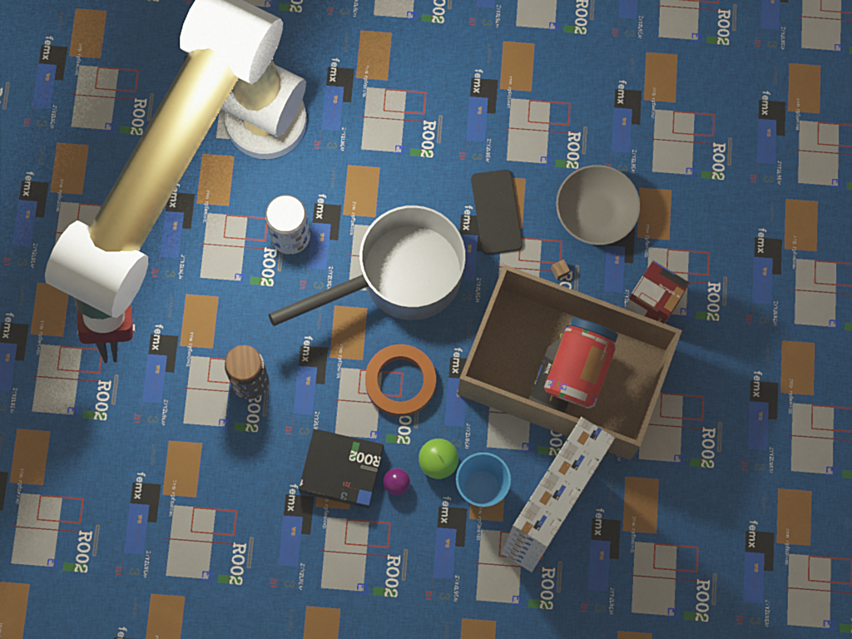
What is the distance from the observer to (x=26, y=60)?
9.818 ft

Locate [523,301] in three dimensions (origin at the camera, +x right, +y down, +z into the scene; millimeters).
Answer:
(162, -30, 2891)

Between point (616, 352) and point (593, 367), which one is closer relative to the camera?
point (593, 367)

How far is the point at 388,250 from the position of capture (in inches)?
114.54

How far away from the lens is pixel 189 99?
2509 mm

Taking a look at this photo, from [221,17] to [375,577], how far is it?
0.912 meters

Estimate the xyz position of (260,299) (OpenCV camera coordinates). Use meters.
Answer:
(-0.273, -0.032, 2.889)

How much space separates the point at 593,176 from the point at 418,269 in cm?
33.5

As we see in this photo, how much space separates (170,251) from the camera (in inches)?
114.51

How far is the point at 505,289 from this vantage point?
2.887 metres

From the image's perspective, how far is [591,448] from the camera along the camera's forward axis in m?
2.513

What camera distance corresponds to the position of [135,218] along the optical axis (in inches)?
99.37

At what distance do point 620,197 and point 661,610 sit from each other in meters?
0.687

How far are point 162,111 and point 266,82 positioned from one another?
0.229 meters

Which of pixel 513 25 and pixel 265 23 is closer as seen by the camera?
pixel 265 23

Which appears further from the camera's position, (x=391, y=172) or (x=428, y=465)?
(x=391, y=172)

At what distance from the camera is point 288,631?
108.36 inches
